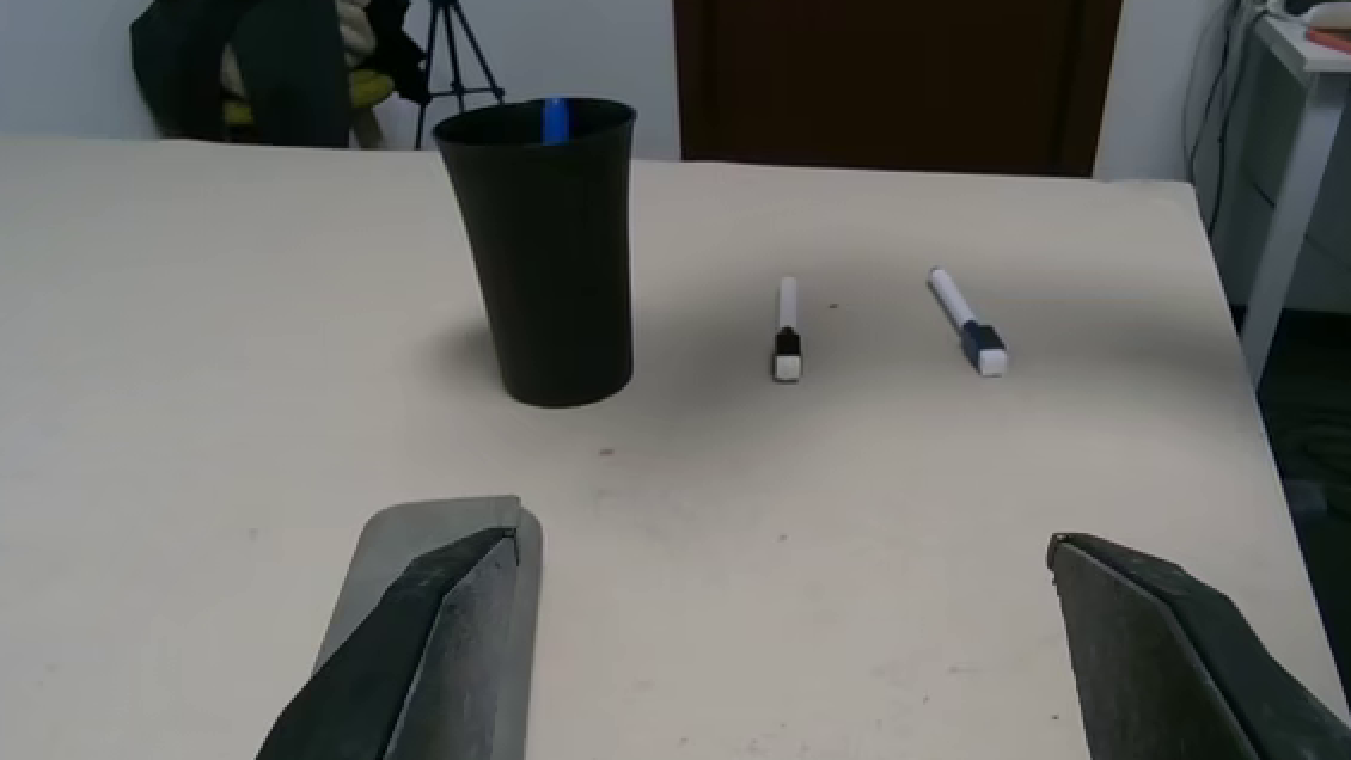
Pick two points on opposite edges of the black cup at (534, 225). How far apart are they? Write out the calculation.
Real span ~ 13.3 cm
Endpoints: (534, 103), (534, 405)
Apparent span = 405 - 103 = 302 px
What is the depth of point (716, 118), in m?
2.120
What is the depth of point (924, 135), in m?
2.013
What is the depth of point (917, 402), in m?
0.401
